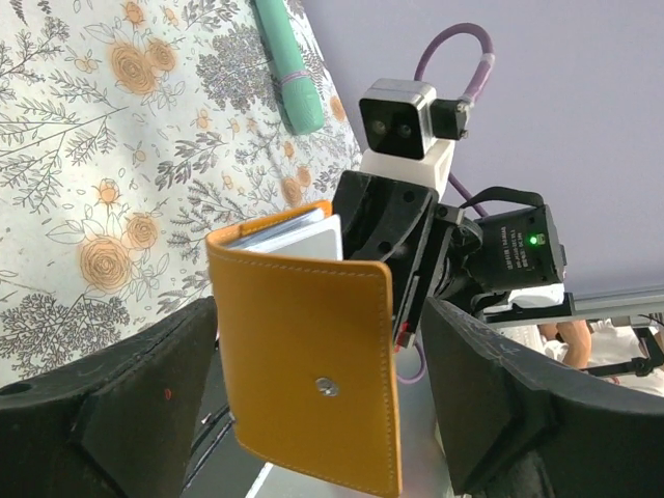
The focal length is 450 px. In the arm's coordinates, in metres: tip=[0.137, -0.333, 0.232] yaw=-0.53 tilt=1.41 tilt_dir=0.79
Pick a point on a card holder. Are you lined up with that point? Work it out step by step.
Card holder: at (312, 354)
Going straight down, the gripper lands at: (321, 309)
Error right in the image ≈ 0.014 m, after correcting for the viewing angle (in raw pixels, the point is left of the landing spot)
Error up in the image ≈ -0.012 m
Image right, in the arm's axes = (cos(yaw), sin(yaw)) = (cos(-0.53), sin(-0.53)) = (0.863, -0.506)
Image up, in the arm's axes = (-sin(yaw), cos(yaw)) = (0.506, 0.863)
Move = error right · image right + error up · image up = 0.014 · (0.863, -0.506) + (-0.012) · (0.506, 0.863) = (0.006, -0.017) m
New position = tip + move = (0.137, -0.333) + (0.006, -0.017) = (0.143, -0.350) m
Distance to move = √(0.006² + (-0.017)²) = 0.018 m
Lined up (within 0.02 m)? 0.018 < 0.02, so yes
